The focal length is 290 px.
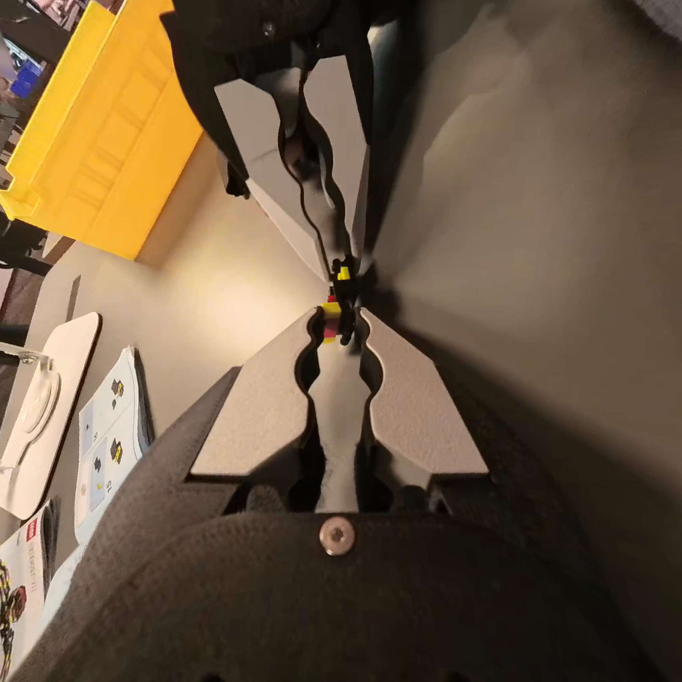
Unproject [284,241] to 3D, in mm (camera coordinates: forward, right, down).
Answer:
(215, -42, -75)

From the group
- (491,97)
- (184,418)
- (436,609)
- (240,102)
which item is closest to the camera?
(436,609)

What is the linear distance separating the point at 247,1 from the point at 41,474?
1.403 feet

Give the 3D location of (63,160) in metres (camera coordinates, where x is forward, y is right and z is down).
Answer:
(0.267, -0.259, -0.169)

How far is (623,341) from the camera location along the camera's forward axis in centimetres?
10.2

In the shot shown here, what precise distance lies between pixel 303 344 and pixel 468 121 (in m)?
0.16

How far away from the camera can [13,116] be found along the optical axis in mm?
1860

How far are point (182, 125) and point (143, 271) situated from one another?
174mm

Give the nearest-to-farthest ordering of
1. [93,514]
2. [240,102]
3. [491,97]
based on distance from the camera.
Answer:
[240,102]
[491,97]
[93,514]

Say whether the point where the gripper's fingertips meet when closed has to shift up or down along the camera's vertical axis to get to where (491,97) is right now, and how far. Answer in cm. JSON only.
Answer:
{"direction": "up", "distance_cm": 12.1}

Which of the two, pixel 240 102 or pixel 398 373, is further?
pixel 240 102

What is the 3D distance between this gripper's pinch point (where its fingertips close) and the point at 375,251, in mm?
47

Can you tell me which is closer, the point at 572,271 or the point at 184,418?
the point at 184,418

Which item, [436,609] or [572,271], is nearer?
[436,609]

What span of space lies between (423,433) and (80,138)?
394 millimetres

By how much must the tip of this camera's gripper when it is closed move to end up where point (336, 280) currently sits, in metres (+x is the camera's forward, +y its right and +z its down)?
(0.005, -0.003, -0.018)

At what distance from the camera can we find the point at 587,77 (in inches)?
5.35

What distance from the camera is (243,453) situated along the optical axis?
68mm

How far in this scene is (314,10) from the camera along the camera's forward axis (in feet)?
0.43

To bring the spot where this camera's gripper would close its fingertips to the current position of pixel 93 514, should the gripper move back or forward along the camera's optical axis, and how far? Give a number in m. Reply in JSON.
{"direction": "forward", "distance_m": 0.072}

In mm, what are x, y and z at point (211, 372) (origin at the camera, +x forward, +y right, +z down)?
(213, -96, 24)

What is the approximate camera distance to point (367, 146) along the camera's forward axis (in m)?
0.15

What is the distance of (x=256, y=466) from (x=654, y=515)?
118mm

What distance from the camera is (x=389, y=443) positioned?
7.1 cm

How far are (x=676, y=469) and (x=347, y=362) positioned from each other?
0.12 metres

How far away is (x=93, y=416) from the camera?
28.4 centimetres

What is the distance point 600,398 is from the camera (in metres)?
0.10
